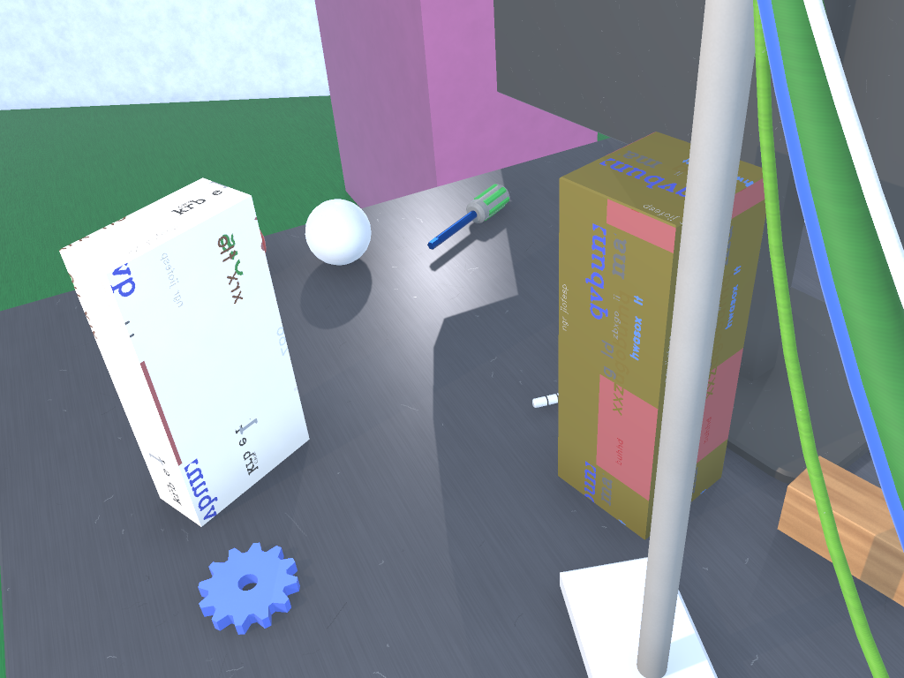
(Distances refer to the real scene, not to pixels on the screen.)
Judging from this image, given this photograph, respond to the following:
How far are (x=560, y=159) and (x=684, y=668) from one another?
590mm

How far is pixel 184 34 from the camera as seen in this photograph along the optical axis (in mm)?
3224

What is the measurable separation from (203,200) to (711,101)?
30.6cm

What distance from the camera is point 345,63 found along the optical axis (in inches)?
87.92

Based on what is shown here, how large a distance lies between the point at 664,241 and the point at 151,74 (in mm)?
3368

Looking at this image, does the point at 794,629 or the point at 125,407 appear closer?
the point at 794,629

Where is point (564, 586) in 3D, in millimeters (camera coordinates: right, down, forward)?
(59, 131, 449)

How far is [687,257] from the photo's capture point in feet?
0.87

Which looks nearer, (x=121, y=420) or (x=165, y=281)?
(x=165, y=281)

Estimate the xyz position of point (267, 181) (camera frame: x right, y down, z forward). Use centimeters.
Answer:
(-60.1, -51.2, 276.0)

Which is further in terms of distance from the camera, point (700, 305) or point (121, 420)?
point (121, 420)

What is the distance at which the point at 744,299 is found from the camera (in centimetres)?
43.4

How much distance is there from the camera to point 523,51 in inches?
26.10

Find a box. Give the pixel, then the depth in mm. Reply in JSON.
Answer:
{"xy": [193, 342], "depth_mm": 464}

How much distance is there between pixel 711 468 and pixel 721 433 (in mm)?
25

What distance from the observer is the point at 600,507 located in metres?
0.51

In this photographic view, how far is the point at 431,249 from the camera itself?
29.88 inches

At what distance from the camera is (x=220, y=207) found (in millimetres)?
452
